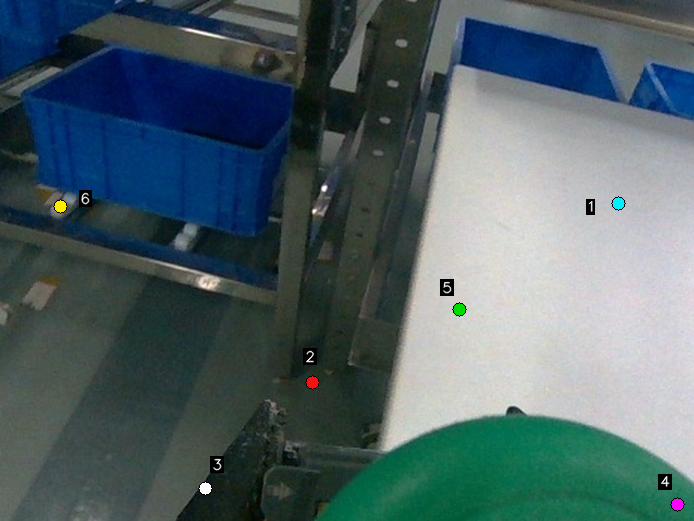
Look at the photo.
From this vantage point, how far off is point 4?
6.7 centimeters

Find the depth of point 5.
36.3 centimeters

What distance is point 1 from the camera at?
45.8 centimeters

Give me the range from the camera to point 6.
101.8 centimeters

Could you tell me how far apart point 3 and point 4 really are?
5.6 centimeters

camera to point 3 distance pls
7.4 centimeters

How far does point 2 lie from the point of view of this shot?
114.6 centimeters

